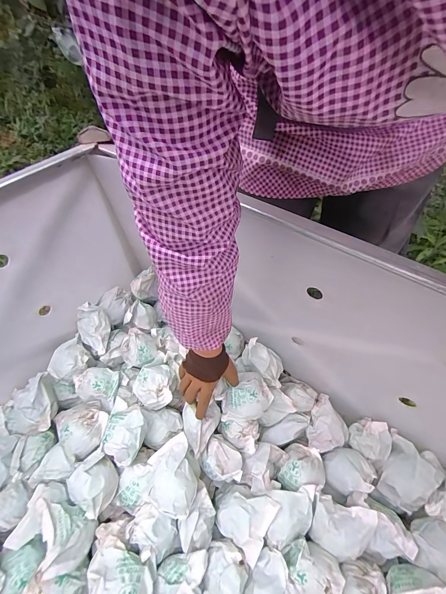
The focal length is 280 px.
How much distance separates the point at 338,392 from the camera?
0.651 meters

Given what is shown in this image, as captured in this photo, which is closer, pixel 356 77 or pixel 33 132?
pixel 356 77

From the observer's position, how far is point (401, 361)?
1.583ft

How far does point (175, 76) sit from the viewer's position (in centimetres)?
17.7

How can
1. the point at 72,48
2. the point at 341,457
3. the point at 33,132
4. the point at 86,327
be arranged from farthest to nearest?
1. the point at 33,132
2. the point at 72,48
3. the point at 86,327
4. the point at 341,457

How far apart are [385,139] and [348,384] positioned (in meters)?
0.465

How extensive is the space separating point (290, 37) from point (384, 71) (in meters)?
0.073

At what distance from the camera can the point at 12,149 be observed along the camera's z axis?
2064 millimetres

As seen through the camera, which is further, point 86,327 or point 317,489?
point 86,327

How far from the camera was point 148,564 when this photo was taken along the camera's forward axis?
0.497 metres

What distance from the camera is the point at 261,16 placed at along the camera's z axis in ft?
0.460

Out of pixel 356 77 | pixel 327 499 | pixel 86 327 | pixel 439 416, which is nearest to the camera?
pixel 356 77

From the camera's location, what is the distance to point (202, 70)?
0.166m

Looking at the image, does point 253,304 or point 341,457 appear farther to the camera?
point 341,457

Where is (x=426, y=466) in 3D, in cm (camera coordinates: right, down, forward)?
(40.3, 33.5, 55.8)

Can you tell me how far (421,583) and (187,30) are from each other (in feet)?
2.582

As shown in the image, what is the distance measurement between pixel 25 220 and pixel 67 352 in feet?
1.043

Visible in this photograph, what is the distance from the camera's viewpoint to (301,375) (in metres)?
0.704

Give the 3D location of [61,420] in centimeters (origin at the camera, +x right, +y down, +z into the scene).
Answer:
(-36.7, 28.1, 64.1)

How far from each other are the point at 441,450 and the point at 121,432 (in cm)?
64.1

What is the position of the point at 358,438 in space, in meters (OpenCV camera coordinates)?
(0.297, 0.311, 0.620)

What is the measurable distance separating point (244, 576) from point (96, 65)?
0.739 meters

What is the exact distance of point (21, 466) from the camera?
2.000 feet
